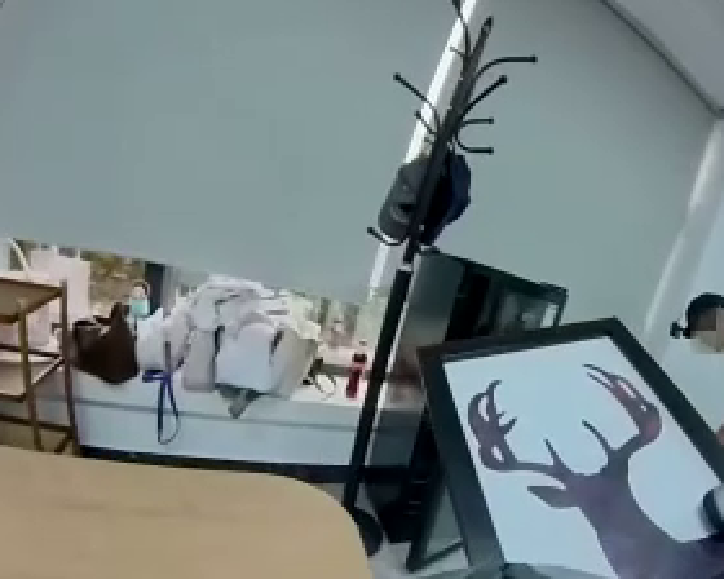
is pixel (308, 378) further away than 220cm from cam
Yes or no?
no
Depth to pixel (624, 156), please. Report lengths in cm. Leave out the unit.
170.1
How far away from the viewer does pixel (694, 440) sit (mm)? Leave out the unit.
137
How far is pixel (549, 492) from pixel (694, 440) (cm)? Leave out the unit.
8.8
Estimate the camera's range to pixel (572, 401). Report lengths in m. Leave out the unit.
0.175
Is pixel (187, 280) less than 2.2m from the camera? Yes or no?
yes
